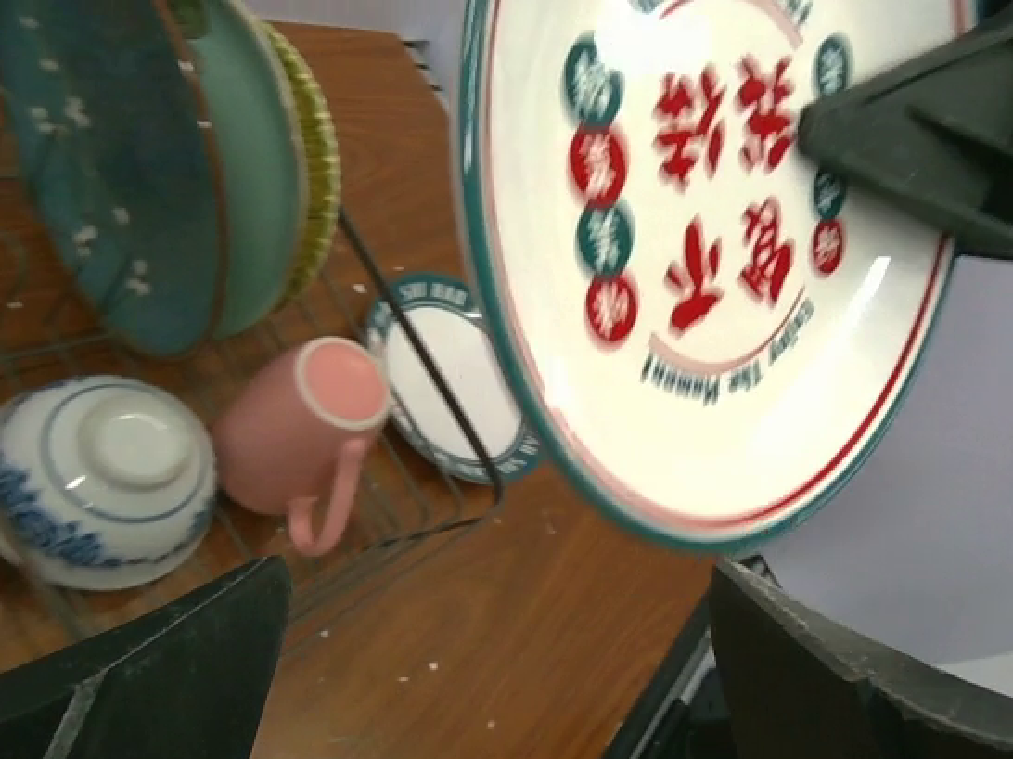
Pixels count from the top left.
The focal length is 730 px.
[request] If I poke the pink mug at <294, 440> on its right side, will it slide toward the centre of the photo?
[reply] no
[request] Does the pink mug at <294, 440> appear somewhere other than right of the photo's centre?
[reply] yes
